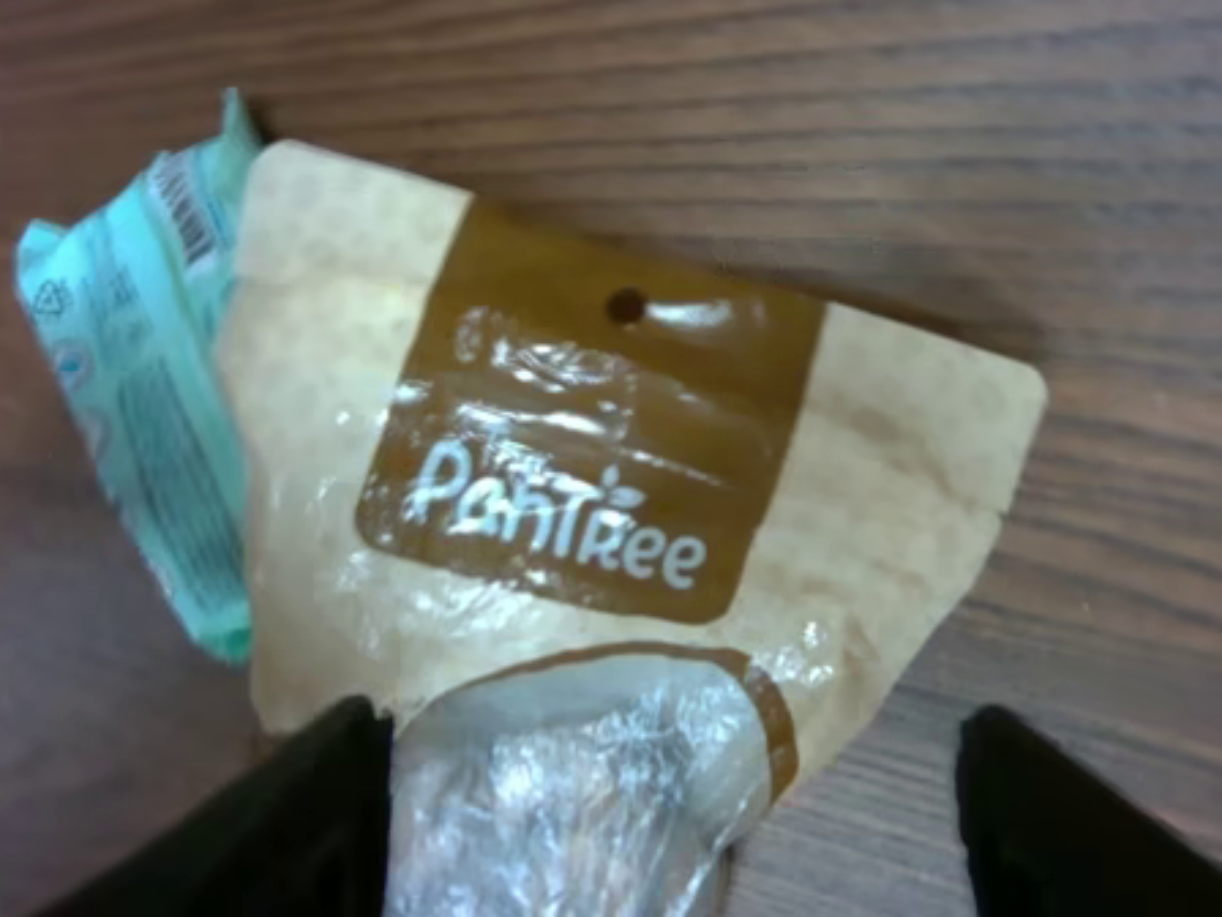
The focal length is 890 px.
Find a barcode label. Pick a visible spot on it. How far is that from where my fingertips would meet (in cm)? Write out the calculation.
Where the fingertips would meet: at (697, 746), depth ≈ 9.5 cm
Barcode label: at (170, 178), depth ≈ 20.5 cm
Ahead = object depth − fingertip depth = 20.5 − 9.5 = 11.0 cm
Right of the fingertips ≈ -12.3 cm
Down from the fingertips ≈ -9.2 cm
Total distance = √(ahead² + right² + down²) = √(11.0² + (-12.3)² + (-9.2)²) = 18.9 cm
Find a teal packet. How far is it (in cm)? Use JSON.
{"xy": [126, 277], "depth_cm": 21.0}
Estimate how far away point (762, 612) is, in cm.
16.9
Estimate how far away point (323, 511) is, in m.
0.160
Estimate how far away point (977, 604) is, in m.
0.183
